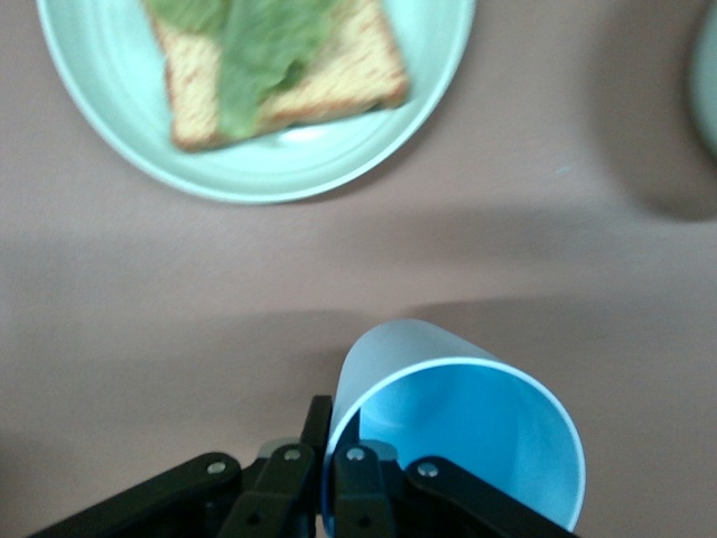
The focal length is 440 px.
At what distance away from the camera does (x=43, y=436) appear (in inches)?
9.94

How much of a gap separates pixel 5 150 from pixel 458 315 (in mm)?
261

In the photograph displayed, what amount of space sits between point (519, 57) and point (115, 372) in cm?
27.9

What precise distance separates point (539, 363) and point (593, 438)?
5.6cm

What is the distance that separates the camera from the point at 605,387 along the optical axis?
0.244 m

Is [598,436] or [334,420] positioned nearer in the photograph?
[334,420]

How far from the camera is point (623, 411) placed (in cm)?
24.5

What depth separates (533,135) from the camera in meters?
0.226

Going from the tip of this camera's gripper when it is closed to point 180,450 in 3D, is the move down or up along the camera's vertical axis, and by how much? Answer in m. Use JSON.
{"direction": "down", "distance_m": 0.041}

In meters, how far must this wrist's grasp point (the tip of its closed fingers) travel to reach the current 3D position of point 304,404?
0.087

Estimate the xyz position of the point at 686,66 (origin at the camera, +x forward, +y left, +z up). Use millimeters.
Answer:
(219, -165, 105)

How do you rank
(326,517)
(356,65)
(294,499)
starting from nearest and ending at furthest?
(294,499), (326,517), (356,65)

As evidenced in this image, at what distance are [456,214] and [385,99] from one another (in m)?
0.070

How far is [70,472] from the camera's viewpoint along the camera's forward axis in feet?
0.837

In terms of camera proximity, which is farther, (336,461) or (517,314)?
(517,314)

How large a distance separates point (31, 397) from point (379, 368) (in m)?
0.231

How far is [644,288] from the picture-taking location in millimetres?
236

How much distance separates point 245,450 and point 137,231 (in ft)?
0.454

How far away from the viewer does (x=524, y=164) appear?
22.8 cm

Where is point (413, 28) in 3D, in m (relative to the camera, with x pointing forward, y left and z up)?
(0.212, -0.026, 0.121)

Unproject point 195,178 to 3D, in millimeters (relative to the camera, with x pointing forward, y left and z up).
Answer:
(214, 82, 47)

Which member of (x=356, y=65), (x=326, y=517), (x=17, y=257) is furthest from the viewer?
(x=17, y=257)

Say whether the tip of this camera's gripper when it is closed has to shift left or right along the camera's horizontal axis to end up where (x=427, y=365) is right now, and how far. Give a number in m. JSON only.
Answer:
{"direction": "right", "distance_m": 0.029}

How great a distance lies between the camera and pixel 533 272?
236 millimetres

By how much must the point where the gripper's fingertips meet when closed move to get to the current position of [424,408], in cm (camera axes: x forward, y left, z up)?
(5.0, -4.1, -0.4)

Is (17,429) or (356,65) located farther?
(17,429)

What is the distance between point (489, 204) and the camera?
9.12 inches
